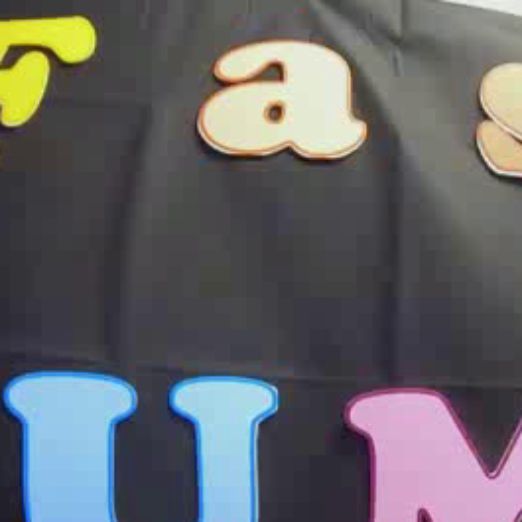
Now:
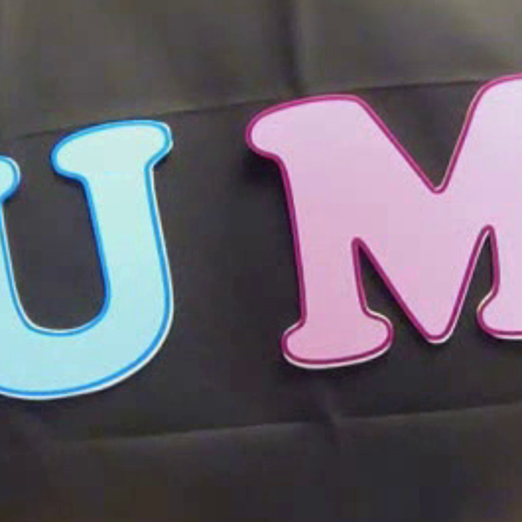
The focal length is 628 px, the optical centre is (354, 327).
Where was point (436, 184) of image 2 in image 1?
[491, 470]
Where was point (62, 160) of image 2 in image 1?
[178, 400]
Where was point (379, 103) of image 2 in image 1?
[455, 399]
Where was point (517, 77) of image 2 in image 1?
out of view
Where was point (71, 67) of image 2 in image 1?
[197, 309]
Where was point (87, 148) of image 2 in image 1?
[203, 394]
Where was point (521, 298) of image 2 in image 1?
out of view
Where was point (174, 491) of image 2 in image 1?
out of view
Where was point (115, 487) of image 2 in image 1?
out of view
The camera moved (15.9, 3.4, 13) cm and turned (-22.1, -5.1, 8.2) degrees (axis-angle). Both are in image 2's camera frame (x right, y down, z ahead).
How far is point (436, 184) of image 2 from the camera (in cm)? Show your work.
Match in image 1: (491, 470)
Lens distortion: too large to triangulate
Depth: about 63.1 cm
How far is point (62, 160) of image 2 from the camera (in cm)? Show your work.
Match in image 1: (178, 400)
Lens distortion: too large to triangulate
Depth: about 58.8 cm
